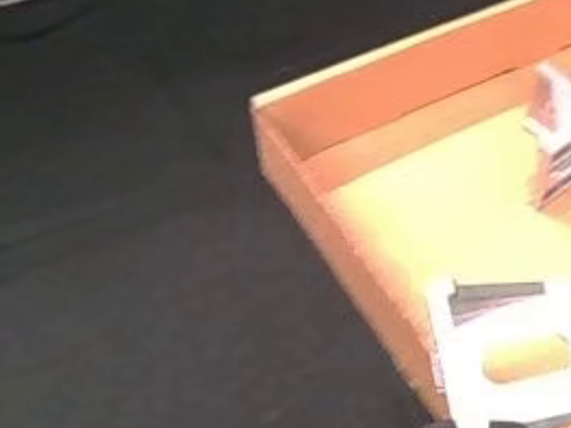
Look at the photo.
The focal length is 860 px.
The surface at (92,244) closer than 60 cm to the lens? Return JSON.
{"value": true}
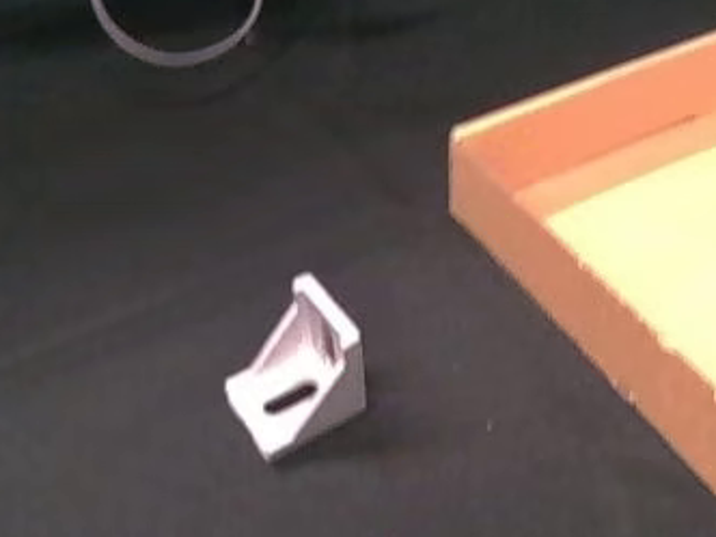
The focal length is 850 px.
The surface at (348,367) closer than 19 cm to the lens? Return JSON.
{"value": false}
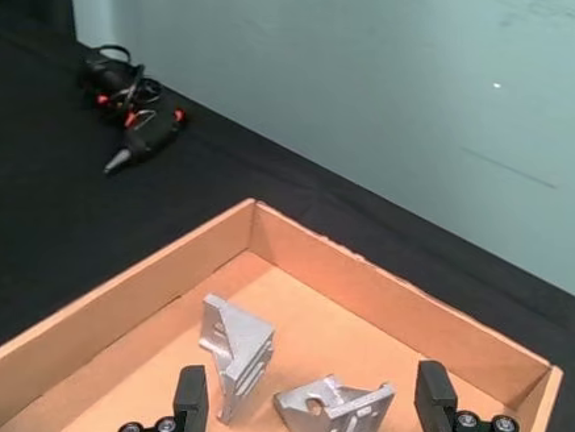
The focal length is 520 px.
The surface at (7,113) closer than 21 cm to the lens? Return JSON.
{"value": false}
